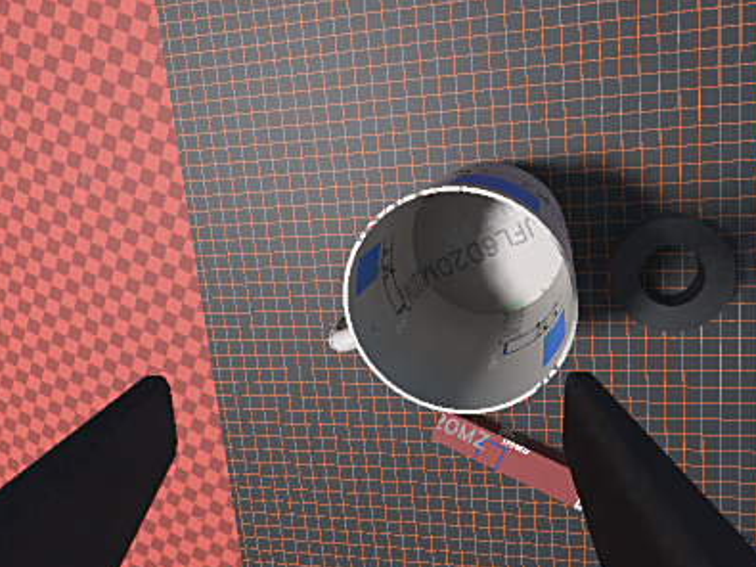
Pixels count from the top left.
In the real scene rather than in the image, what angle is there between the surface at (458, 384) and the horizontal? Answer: 90°
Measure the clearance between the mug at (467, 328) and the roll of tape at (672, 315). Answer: 0.9 in
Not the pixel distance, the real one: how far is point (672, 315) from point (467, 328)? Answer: 4.1 in
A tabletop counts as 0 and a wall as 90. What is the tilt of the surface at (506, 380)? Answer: 90°
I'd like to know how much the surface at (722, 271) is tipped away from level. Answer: 0°
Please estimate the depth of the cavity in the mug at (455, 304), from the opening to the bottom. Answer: 4.5 in
